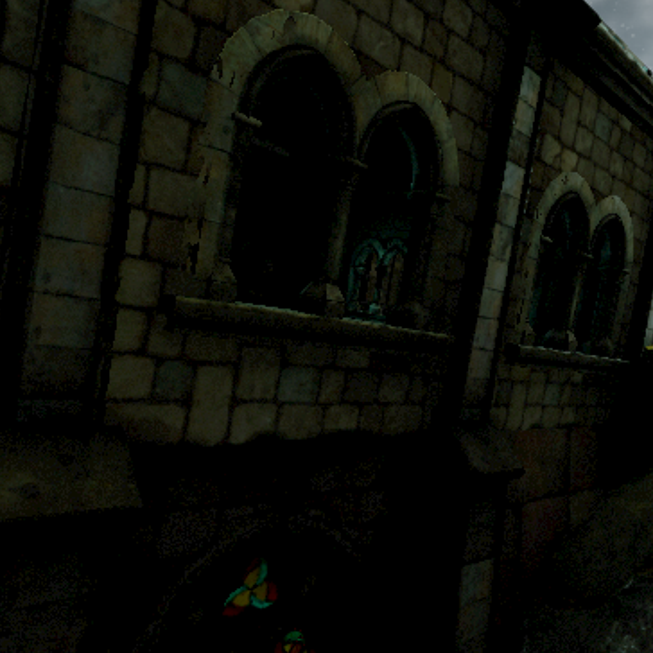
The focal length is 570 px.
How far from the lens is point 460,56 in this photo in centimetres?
496

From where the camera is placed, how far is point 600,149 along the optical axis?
6.65m

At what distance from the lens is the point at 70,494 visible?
10.2ft

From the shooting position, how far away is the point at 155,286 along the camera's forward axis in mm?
3584

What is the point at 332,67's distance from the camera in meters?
4.13

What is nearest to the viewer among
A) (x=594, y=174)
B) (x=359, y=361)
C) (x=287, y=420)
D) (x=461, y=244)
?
(x=287, y=420)

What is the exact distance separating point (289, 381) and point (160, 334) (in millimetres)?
1064

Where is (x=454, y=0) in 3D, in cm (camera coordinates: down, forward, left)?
(-273, 482, -109)

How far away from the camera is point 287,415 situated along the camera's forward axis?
433 centimetres

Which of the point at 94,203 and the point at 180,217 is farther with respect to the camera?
the point at 180,217

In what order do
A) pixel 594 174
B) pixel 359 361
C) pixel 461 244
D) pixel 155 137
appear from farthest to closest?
pixel 594 174, pixel 461 244, pixel 359 361, pixel 155 137

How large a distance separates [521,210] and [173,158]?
11.4 ft

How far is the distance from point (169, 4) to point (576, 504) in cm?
707

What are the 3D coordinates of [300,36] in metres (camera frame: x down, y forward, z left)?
(-1.96, 3.96, 0.16)

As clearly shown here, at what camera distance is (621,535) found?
6099 millimetres

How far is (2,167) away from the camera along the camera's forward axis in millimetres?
3141

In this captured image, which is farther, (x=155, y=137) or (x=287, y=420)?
(x=287, y=420)

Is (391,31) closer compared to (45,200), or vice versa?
(45,200)

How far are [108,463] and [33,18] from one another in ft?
7.87

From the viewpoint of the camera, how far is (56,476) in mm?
3134

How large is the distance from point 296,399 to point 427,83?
9.20 feet

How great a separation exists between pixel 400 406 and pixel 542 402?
2.46 meters

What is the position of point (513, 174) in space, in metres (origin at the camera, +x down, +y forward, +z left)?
(-1.45, 5.43, -1.81)
